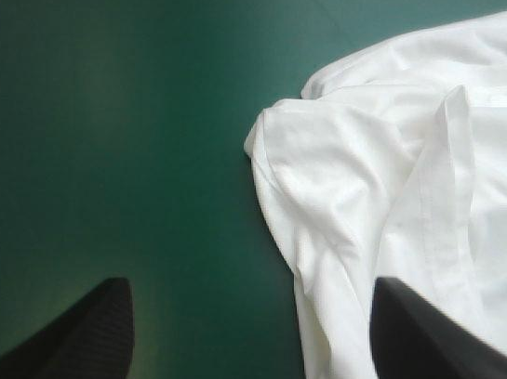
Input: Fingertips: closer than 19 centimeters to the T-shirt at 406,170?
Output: No.
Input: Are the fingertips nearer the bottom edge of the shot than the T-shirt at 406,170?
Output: Yes.
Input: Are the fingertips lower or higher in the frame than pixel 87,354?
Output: Higher.
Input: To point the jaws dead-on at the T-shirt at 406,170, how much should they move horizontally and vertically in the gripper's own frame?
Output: Right: 11.4 centimeters and down: 3.5 centimeters.
